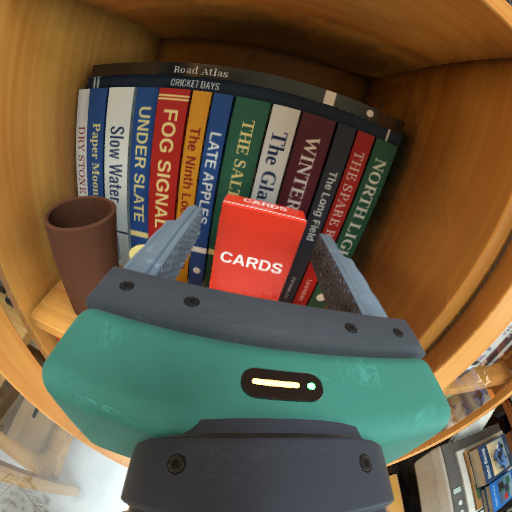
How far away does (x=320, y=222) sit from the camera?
219 mm

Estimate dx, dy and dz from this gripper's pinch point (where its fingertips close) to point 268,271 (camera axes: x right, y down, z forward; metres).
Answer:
(0.008, 0.029, 0.006)

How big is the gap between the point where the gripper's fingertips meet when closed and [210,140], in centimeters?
8.9

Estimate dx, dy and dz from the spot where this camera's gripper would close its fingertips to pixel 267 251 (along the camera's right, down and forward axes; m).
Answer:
(0.006, 0.013, -0.004)

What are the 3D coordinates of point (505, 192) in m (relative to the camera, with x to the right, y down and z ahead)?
(0.135, -0.034, 0.080)

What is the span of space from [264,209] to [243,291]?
7.3 cm

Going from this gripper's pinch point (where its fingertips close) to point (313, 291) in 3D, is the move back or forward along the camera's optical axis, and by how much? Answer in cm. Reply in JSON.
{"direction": "forward", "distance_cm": 8.3}

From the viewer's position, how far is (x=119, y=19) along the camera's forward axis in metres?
0.152

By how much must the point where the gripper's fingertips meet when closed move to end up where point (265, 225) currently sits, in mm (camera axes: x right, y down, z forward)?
(4, -5, -15)

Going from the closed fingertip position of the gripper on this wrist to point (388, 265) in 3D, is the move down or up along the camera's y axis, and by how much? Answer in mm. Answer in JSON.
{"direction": "down", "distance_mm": 25}

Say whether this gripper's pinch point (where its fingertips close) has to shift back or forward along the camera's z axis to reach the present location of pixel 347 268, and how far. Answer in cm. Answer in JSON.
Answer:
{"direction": "back", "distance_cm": 4.8}

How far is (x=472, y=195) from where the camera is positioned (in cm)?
10.7

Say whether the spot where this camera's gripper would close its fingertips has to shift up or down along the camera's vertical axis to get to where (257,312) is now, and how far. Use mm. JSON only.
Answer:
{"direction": "down", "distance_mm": 33}

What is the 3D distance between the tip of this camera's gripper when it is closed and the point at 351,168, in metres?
0.099

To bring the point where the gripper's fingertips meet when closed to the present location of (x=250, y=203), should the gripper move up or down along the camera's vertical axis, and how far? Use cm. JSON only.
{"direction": "up", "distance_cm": 2.0}

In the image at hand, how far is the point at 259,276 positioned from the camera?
19.4cm

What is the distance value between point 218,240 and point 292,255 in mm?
56

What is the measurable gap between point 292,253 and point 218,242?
55 millimetres

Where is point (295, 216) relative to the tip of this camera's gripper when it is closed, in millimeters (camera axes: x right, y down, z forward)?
(26, -11, -16)

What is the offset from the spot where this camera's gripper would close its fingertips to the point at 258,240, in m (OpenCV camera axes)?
(0.000, 0.005, -0.009)
